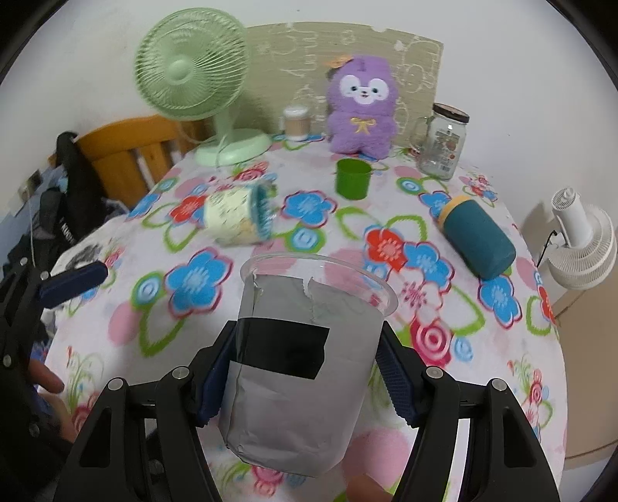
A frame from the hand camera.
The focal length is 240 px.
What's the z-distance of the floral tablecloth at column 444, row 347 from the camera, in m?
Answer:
~0.196 meters.
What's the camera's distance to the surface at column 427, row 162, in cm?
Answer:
~38.3 centimeters.
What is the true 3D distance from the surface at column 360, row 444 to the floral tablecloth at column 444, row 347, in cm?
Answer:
~12.1 centimeters.
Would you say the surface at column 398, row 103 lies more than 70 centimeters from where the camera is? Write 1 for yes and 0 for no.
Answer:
0
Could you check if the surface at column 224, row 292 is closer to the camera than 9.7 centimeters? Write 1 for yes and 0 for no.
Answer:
0
